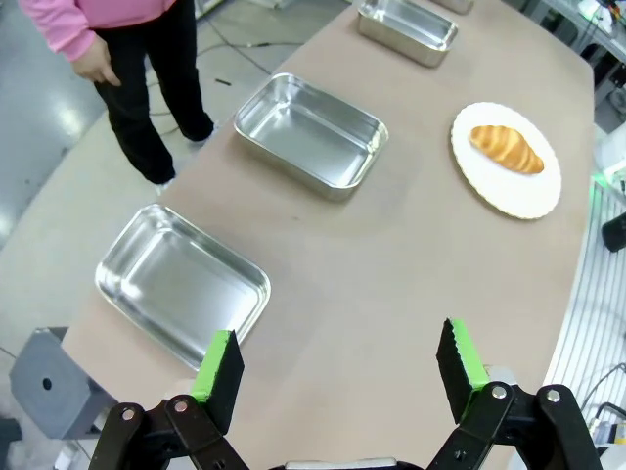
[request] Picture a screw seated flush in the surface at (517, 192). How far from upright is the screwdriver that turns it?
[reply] 5°.
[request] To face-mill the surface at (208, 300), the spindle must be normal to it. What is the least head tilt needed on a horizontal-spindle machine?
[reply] 89°.
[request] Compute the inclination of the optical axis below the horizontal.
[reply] 69°.
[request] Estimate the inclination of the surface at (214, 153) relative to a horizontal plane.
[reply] 0°.
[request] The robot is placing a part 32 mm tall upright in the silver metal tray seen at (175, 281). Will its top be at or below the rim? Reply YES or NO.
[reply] YES.
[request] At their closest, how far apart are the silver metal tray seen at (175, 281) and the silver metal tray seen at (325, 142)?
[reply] 121 mm.
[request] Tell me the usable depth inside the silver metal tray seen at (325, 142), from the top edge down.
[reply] 50 mm.
